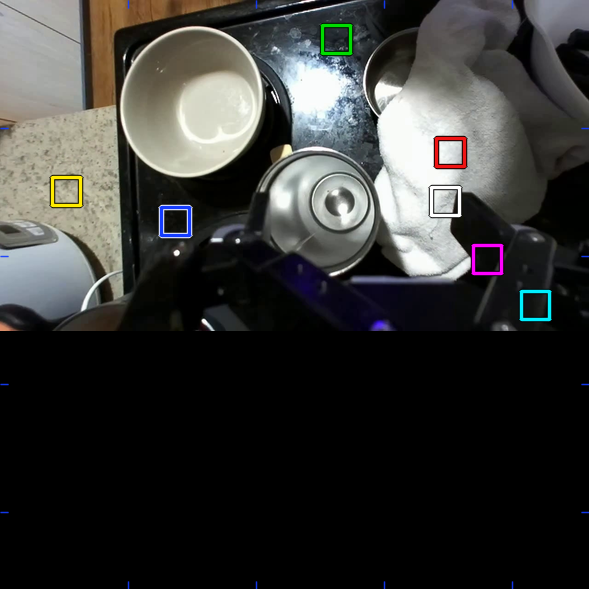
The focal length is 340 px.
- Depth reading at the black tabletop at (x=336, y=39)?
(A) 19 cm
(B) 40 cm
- B
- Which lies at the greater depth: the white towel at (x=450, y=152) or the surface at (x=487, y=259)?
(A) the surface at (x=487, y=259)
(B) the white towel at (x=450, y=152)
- B
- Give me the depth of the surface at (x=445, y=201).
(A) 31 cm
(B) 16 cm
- A
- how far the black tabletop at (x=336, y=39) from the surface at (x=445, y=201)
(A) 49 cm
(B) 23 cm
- B
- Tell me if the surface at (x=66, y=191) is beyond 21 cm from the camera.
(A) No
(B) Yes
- B
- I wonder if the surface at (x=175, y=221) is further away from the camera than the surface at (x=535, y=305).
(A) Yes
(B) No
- A
